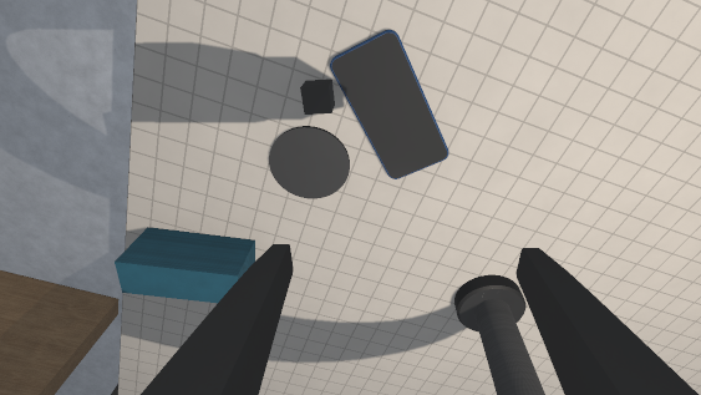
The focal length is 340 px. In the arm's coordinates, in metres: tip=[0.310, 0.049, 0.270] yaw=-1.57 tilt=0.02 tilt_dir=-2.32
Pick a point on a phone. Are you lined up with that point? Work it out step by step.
Phone: at (390, 104)
Where the gripper would land: (389, 106)
Error right in the image ≈ 0.002 m
Error up in the image ≈ 0.002 m
Image right, in the arm's axes = (cos(yaw), sin(yaw)) = (cos(-1.57), sin(-1.57)) = (0.001, -1.000)
Image up, in the arm's axes = (-sin(yaw), cos(yaw)) = (1.000, 0.001)
Move = error right · image right + error up · image up = 0.002 · (0.001, -1.000) + 0.002 · (1.000, 0.001) = (0.002, -0.002) m
New position = tip + move = (0.310, 0.049) + (0.002, -0.002) = (0.312, 0.047) m
Distance to move = √(0.002² + (-0.002)²) = 0.003 m
Lined up (within 0.02 m)? 0.003 < 0.02, so yes
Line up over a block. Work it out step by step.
Block: at (318, 96)
Where the gripper would land: (389, 106)
Error right in the image ≈ -0.066 m
Error up in the image ≈ 0.015 m
Image right, in the arm's axes = (cos(yaw), sin(yaw)) = (cos(-1.57), sin(-1.57)) = (0.001, -1.000)
Image up, in the arm's axes = (-sin(yaw), cos(yaw)) = (1.000, 0.001)
Move = error right · image right + error up · image up = -0.066 · (0.001, -1.000) + 0.015 · (1.000, 0.001) = (0.015, 0.066) m
New position = tip + move = (0.310, 0.049) + (0.015, 0.066) = (0.325, 0.115) m
Distance to move = √(0.015² + 0.066²) = 0.068 m
Already lined up (within 0.02 m)? 0.068 ≥ 0.02, so no
